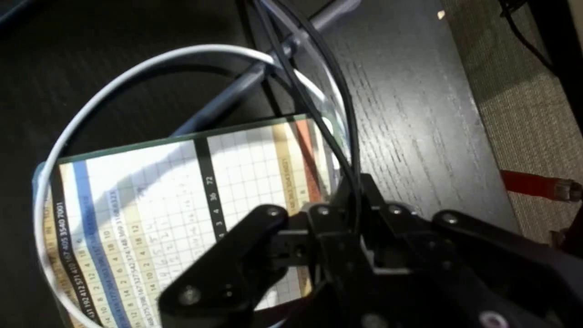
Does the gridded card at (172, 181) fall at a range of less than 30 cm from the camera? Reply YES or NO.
YES.
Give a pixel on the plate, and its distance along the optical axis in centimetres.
Not in view.
